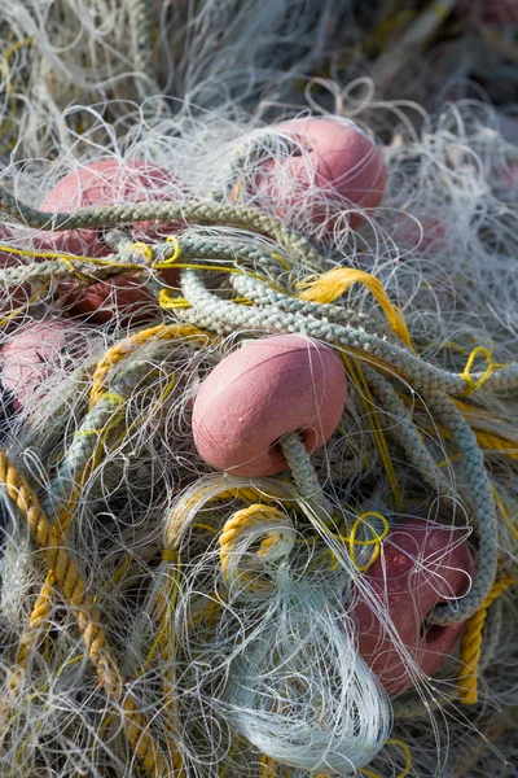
| the loop of rope @ (x=254, y=524) depth (from camera) | 865 millimetres |
| line length the pink buoy float @ (x=412, y=599) to the spot at pixel (x=157, y=354) | 243 millimetres |
| range to the spot at pixel (x=196, y=604) | 887 millimetres |
| the spot at pixel (x=461, y=186) camera range | 1191 millimetres |
| measured depth of the pink buoy float @ (x=412, y=599) | 888 millimetres |
| the loop of rope @ (x=254, y=524) → the spot at pixel (x=363, y=477) length | 122 millimetres |
| the spot at pixel (x=461, y=186) / the spot at pixel (x=196, y=604) distance | 502 millimetres |
| viewer distance to the spot at pixel (x=363, y=477) | 956 millimetres |
